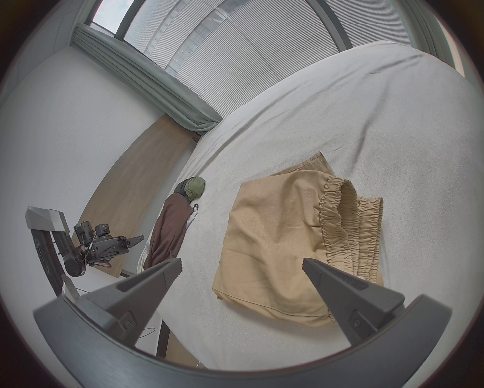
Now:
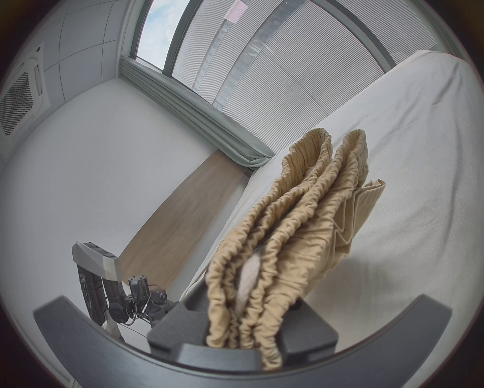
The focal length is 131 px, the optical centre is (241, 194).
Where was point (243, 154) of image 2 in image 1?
[191, 118]
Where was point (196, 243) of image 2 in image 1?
[145, 208]
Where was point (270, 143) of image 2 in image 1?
[219, 107]
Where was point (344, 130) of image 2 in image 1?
[283, 94]
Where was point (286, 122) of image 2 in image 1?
[236, 88]
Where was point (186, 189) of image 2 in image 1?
[131, 155]
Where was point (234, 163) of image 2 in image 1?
[182, 128]
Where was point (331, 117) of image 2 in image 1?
[277, 85]
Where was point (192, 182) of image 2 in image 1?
[138, 147]
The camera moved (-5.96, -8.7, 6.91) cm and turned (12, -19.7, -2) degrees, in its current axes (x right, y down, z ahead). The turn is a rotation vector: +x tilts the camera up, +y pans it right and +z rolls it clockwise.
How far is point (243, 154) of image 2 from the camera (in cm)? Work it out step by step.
Match in image 1: (191, 118)
Lens distortion: too large to triangulate
Depth by eye ~ 130.3 cm
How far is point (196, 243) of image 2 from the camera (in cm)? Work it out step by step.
Match in image 1: (145, 208)
Lens distortion: too large to triangulate
Depth by eye ~ 89.8 cm
